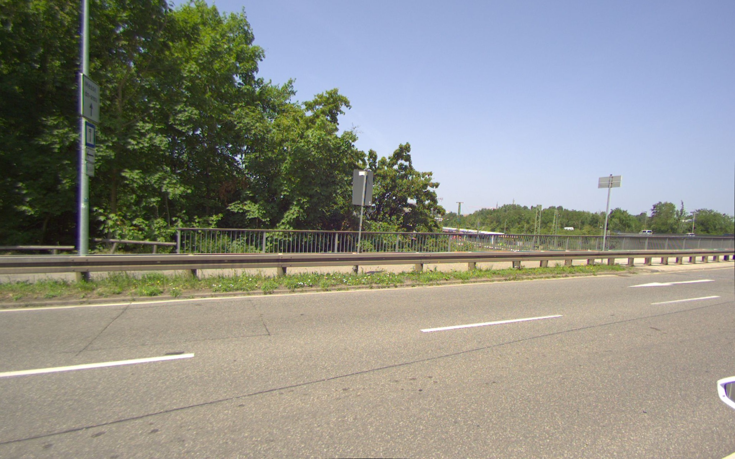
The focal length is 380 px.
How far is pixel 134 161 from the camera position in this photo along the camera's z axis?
11.8 meters

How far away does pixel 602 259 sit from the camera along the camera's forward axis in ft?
49.1

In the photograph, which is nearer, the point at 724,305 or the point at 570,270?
the point at 724,305

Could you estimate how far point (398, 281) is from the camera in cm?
974

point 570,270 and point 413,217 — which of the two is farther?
point 413,217

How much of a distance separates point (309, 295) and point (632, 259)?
16.2m

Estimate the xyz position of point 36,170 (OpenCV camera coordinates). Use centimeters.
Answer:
(-1040, -185, 1176)

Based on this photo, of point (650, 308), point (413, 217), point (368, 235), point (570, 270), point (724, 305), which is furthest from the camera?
point (413, 217)

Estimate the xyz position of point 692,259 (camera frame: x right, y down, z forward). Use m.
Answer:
(15.57, 1.29, 18.20)

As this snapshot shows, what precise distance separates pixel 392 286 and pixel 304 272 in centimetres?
220

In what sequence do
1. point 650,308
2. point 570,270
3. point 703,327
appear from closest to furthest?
point 703,327 → point 650,308 → point 570,270

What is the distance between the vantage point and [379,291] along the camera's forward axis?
857 centimetres

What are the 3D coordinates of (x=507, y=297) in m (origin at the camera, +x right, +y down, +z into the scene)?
(2.96, 1.36, 8.11)

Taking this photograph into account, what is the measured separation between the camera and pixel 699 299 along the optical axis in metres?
8.59

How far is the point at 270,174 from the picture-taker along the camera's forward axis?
44.2 feet

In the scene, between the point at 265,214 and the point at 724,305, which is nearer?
the point at 724,305

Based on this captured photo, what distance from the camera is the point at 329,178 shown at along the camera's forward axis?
13.0m

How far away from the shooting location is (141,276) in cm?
794

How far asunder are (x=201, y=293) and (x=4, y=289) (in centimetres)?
327

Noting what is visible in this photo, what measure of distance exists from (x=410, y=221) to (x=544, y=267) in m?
6.23

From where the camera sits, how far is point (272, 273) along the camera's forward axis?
30.6ft

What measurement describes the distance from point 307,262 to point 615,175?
12.4m

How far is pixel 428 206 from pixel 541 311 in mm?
13754
